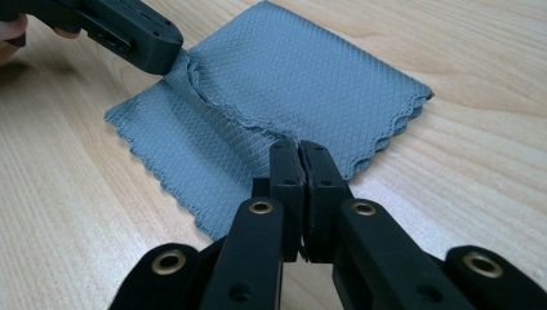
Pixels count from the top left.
In camera coordinates, point x=502, y=58 has a depth of 0.15 m.
From the cloth at pixel x=290, y=83 to point x=515, y=162 it is 0.11 m.
Between the cloth at pixel x=290, y=83 and point x=337, y=132, the object deeper in the scene is the cloth at pixel x=290, y=83.
Out of point x=363, y=69 and point x=447, y=240, closest to the camera is point x=447, y=240.
Point x=461, y=248 lies at roughly 0.06 m from the camera.
From where the picture was taken, point x=399, y=155 is about 0.13 m away.
Point x=515, y=162 is at a depth of 0.12 m.
